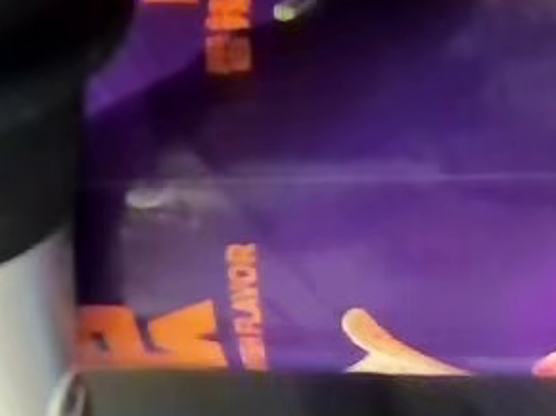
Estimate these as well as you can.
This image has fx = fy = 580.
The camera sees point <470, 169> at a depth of 0.074 m.
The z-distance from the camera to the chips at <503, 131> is 0.074 m.
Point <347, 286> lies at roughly 0.079 m from the camera.
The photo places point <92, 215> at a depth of 0.073 m.
